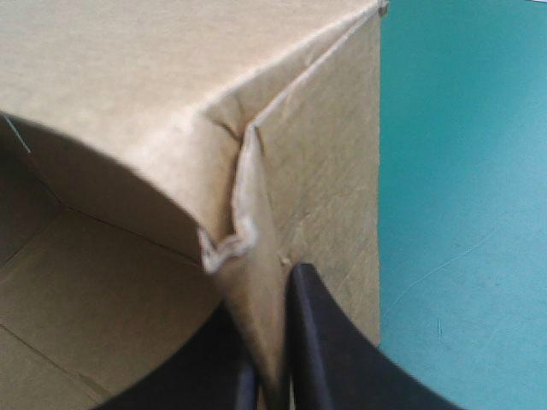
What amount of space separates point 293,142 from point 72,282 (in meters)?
0.210

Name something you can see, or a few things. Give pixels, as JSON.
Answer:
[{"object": "box", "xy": [129, 85]}]

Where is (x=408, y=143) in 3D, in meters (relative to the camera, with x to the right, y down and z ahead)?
(0.099, -0.031, 0.308)

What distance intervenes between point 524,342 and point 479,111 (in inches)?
6.72

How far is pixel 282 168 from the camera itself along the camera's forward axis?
0.101 metres

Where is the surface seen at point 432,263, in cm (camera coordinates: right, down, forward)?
(9.3, 4.6, 24.9)

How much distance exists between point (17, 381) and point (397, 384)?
0.744 feet

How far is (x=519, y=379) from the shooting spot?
0.204m

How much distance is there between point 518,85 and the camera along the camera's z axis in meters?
0.325

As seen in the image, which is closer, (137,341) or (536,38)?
(137,341)

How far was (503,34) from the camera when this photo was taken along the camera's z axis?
36.8cm

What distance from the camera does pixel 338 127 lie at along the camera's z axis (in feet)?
0.388

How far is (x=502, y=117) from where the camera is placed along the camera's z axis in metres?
0.309

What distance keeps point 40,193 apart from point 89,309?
0.278 feet

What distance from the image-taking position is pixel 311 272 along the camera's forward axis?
0.374 ft

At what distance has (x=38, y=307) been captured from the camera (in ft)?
0.813

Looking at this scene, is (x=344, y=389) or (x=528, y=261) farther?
(x=528, y=261)
